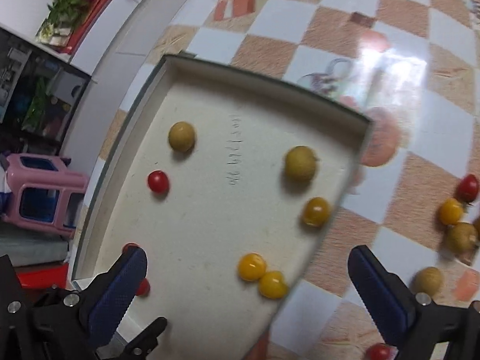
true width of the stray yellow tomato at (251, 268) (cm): 2.1
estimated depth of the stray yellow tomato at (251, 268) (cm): 17.3
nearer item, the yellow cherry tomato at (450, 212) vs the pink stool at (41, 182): yellow cherry tomato
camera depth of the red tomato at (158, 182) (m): 0.210
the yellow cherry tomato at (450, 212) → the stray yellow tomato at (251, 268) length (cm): 16.3
